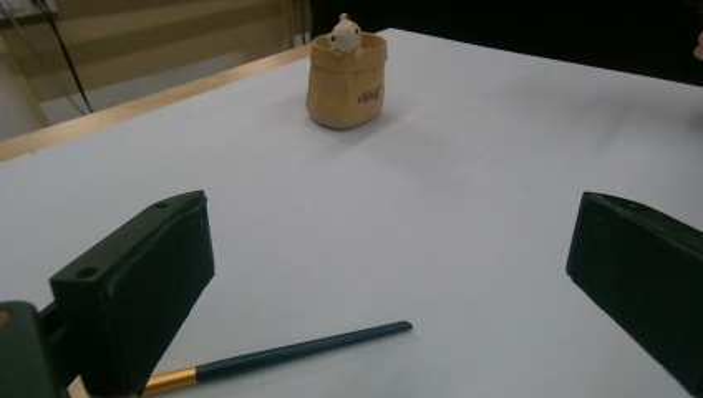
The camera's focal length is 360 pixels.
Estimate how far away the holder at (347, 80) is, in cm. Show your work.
Real size ~ 7.3 cm
Edge pixels: (310, 68), (383, 76)
Size in pixels = sqrt((383 - 310)**2 + (76 - 68)**2) = 73 px
Depth = focal length * real size / size in pixels = 360 * 7.3 / 73 = 36.0 cm
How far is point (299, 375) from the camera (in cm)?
17.8
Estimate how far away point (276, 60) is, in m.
0.616
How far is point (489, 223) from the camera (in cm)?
26.6
